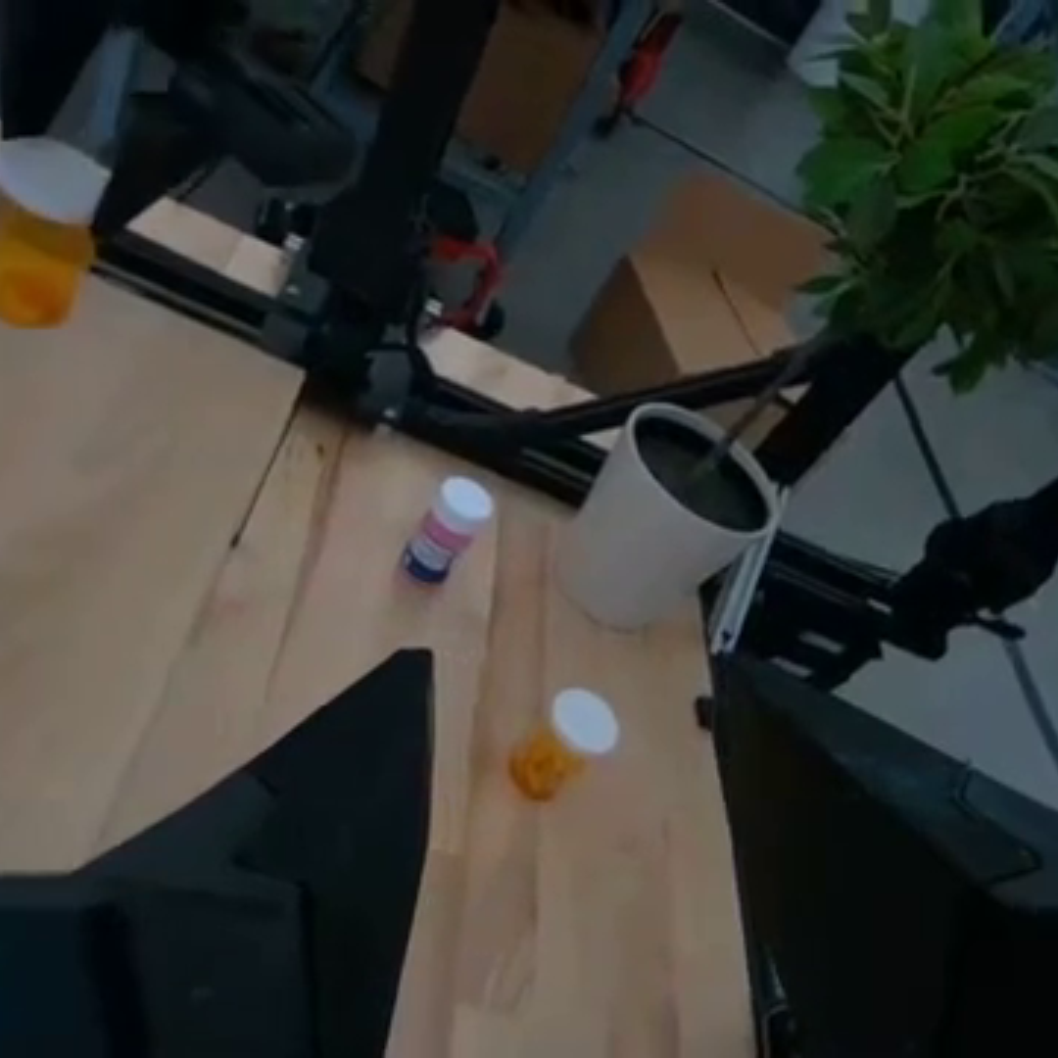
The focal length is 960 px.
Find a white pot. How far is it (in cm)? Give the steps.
Position in the image: (636, 559)
Endpoints: (604, 470), (710, 576)
Size in the image = √((710 - 604)² + (576 - 470)²) = 150 px
Real size ≈ 10.9 cm
Distance from the camera = focal length × real size / size in the image = 960 × 10.9 / 150 = 69.8 cm
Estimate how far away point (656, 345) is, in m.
2.375
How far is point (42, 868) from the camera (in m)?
0.303
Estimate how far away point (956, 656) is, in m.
2.718
